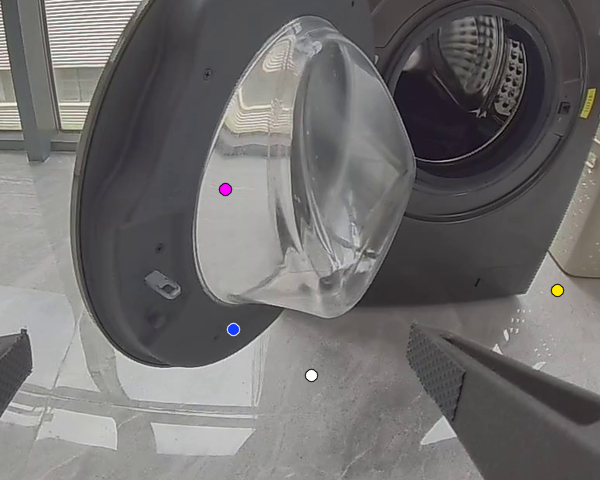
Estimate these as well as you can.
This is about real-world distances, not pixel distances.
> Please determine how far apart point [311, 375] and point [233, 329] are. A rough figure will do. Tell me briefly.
roughly 0.37 m
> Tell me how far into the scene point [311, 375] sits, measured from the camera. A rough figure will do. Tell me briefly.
About 0.75 m from the camera.
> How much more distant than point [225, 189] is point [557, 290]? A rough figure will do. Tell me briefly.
Something like 0.69 m.
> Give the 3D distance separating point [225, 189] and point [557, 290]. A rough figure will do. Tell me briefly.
Close to 1.00 m.
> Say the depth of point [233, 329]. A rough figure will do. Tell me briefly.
Estimated at 0.42 m.
